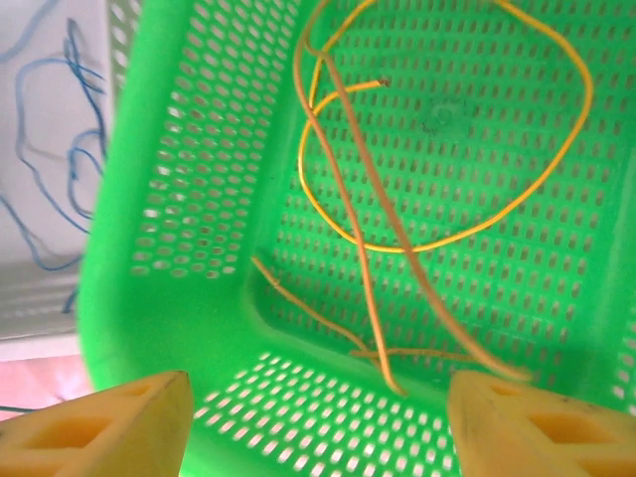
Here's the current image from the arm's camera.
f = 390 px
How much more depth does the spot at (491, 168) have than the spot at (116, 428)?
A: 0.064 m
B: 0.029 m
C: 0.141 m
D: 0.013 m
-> C
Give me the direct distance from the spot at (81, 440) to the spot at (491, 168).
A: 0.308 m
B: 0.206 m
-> B
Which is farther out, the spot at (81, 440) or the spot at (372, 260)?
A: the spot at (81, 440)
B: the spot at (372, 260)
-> B
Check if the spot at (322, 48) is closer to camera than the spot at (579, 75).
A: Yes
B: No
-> B
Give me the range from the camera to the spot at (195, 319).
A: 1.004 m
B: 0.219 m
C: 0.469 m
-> B
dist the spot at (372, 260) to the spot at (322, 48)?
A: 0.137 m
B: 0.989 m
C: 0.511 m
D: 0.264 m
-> A
